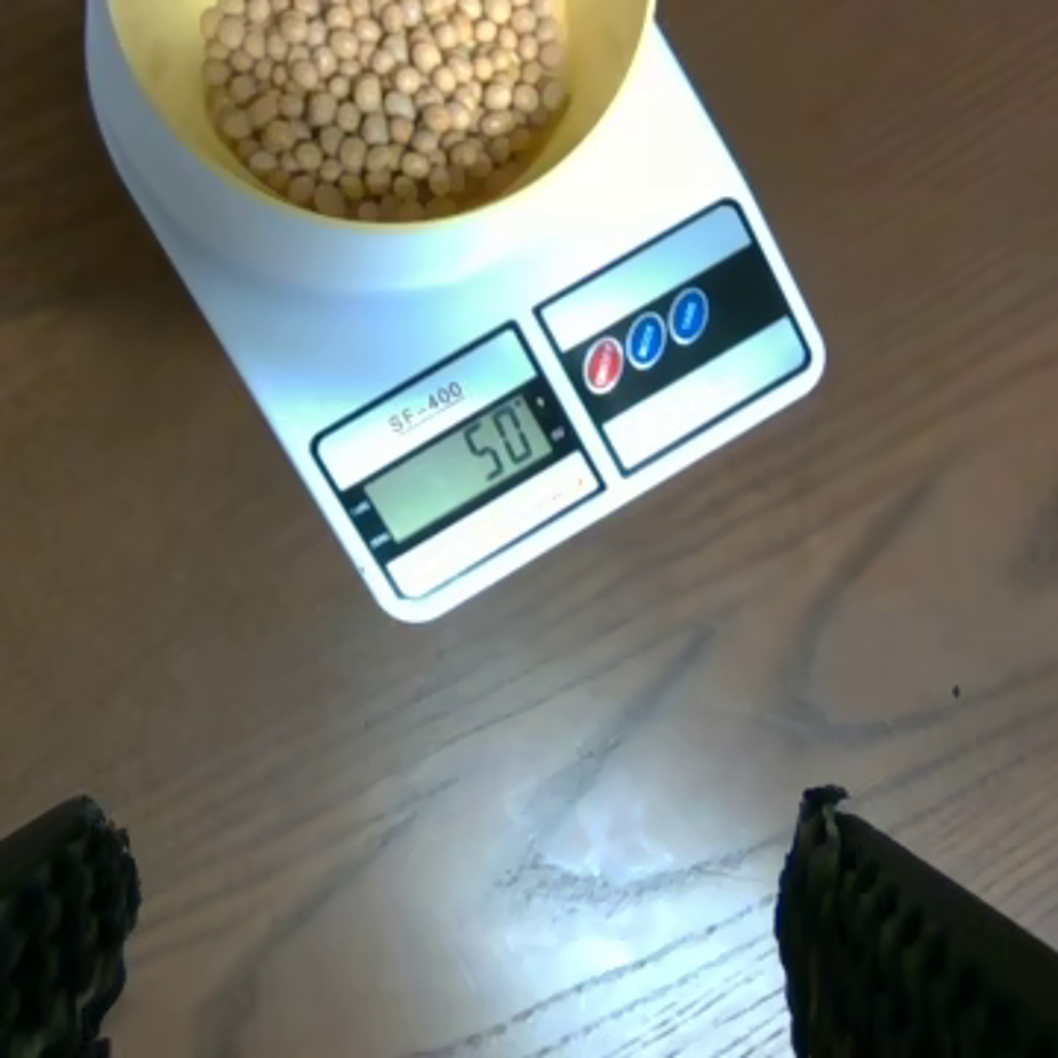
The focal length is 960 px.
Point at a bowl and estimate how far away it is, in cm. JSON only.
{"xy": [304, 248], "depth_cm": 21.8}
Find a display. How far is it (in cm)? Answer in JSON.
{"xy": [495, 445], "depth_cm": 27.0}
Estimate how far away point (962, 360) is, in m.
0.301
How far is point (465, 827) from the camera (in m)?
0.290
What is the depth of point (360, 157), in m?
0.231
